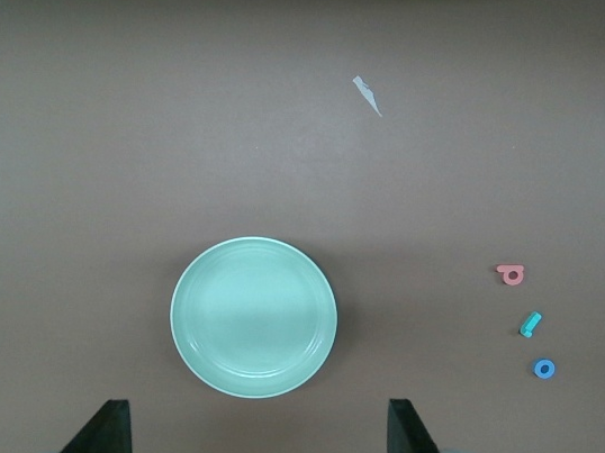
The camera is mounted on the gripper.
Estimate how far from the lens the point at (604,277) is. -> About 0.539m from the camera.
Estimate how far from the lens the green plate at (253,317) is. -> About 0.535m from the camera.
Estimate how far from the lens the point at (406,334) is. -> About 0.543m from the camera.
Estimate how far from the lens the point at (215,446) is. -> About 0.552m from the camera.
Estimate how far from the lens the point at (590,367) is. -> About 0.549m from the camera.
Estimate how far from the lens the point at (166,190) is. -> About 0.523m from the camera.
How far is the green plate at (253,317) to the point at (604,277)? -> They're about 0.433m apart.
